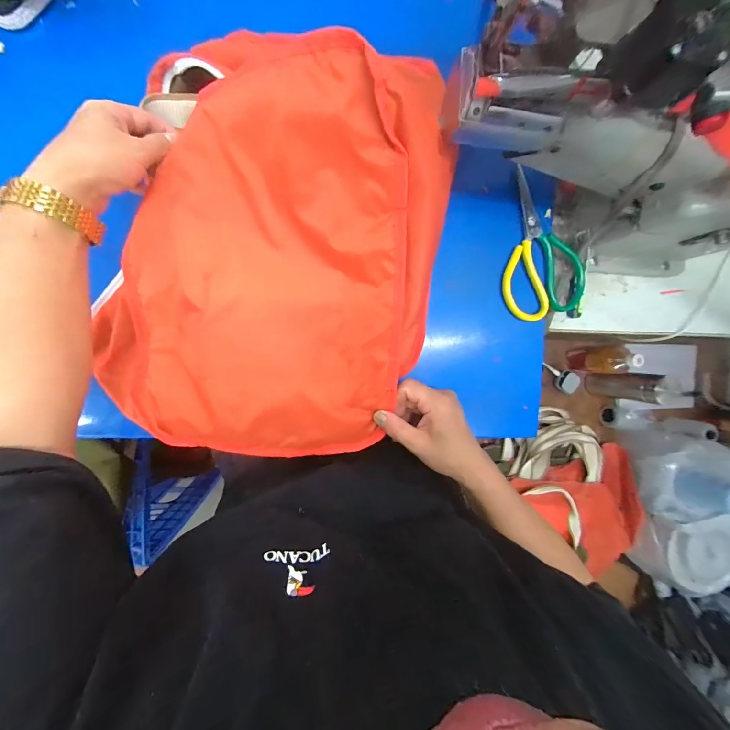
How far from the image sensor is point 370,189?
30.7 cm

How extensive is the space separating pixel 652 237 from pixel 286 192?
1.508ft

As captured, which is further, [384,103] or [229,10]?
[229,10]

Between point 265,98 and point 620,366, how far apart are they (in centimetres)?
91.4

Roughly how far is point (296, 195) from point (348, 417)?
0.786ft

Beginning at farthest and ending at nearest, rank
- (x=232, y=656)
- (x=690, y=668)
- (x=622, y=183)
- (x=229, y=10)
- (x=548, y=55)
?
(x=690, y=668), (x=229, y=10), (x=622, y=183), (x=548, y=55), (x=232, y=656)

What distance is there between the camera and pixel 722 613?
952 mm

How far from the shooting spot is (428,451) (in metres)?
0.367

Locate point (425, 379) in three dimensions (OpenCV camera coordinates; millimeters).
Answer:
(80, 19, 442)

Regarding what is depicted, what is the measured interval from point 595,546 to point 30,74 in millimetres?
1512

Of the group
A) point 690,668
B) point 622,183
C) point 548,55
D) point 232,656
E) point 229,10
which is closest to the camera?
point 232,656

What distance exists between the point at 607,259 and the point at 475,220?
208 millimetres

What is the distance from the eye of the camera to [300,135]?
289 mm

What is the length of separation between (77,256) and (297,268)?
0.187 metres

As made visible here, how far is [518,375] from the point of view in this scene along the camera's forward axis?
451mm

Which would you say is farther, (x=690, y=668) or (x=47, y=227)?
(x=690, y=668)

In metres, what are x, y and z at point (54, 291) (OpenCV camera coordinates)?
(-0.249, -0.059, 0.267)

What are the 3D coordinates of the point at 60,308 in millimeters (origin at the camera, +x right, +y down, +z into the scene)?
(-249, -46, 272)

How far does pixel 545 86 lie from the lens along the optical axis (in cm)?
25.2

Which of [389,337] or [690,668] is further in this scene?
[690,668]

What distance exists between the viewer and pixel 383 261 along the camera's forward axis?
341 millimetres

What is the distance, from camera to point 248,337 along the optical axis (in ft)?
1.185

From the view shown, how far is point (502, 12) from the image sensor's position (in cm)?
22.0
